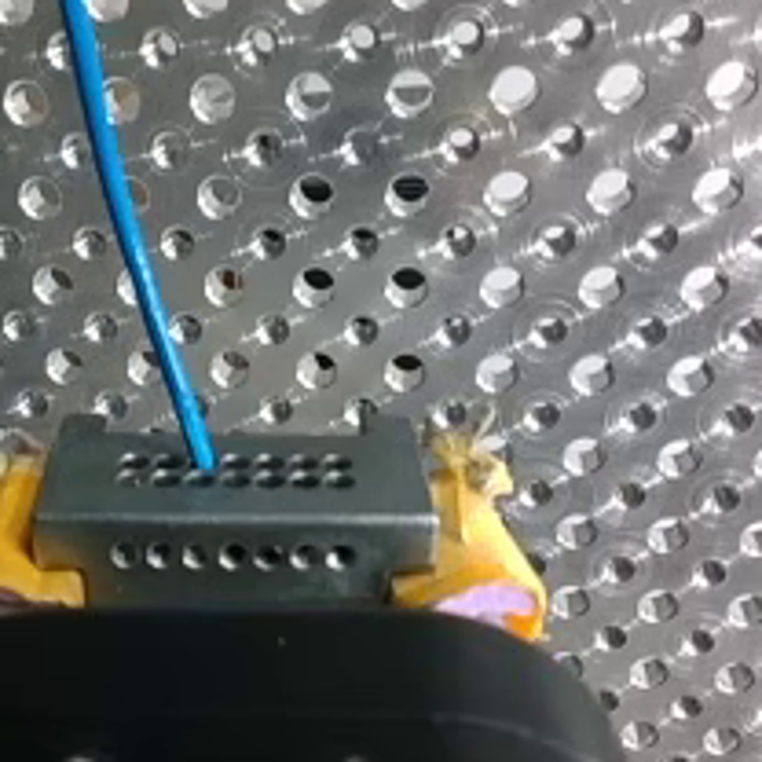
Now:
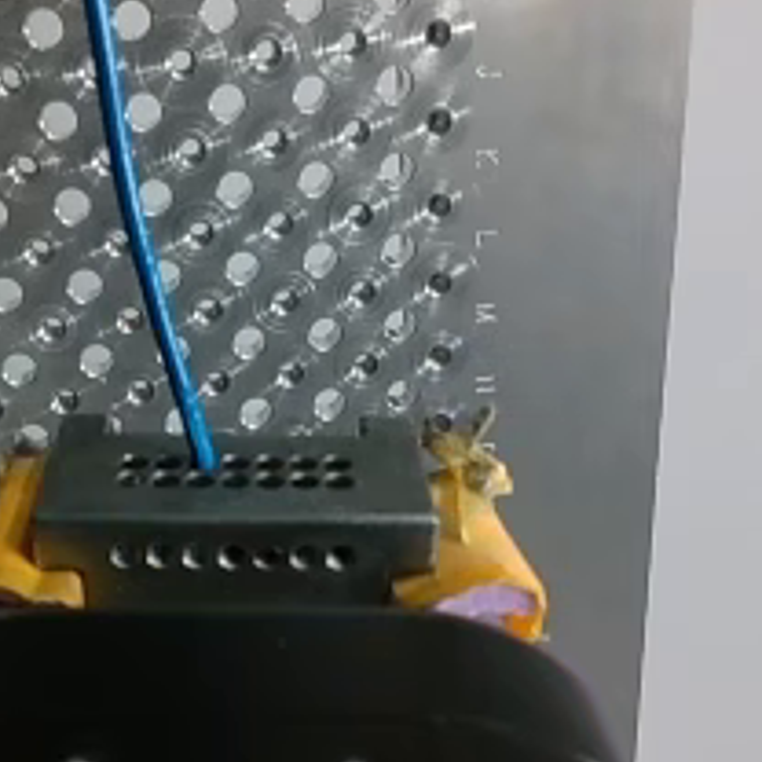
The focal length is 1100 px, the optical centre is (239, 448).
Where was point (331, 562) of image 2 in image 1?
moved
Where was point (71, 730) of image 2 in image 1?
on the gripper
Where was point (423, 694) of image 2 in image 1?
on the gripper
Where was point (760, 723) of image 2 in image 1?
out of view
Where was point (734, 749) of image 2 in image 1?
out of view
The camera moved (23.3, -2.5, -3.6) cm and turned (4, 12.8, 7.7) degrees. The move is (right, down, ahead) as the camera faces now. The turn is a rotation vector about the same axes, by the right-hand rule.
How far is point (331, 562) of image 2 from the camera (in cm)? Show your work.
Match in image 1: it moved, so can't triangulate
Estimated depth ≈ 12.4 cm
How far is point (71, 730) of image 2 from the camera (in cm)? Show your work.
Match in image 1: it moves with the camera, so can't triangulate
Estimated depth ≈ 8.1 cm
